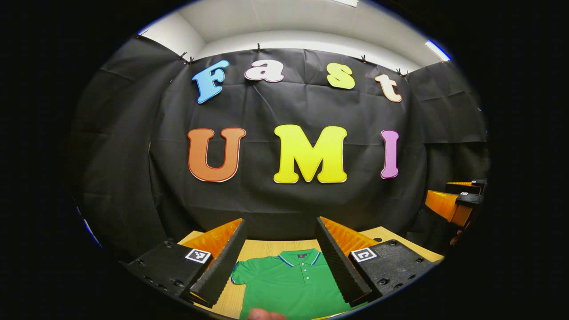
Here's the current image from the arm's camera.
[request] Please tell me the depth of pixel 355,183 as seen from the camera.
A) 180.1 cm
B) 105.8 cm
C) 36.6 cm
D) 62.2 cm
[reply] D)
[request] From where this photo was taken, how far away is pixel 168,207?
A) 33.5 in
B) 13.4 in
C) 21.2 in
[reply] C)
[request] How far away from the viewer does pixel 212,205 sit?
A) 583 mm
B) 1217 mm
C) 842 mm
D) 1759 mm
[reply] A)
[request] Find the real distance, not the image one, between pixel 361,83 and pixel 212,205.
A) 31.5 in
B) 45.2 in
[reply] B)
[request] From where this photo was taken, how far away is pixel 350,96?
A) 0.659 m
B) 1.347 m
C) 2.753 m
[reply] A)
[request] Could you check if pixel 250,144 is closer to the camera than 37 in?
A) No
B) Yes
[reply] B)
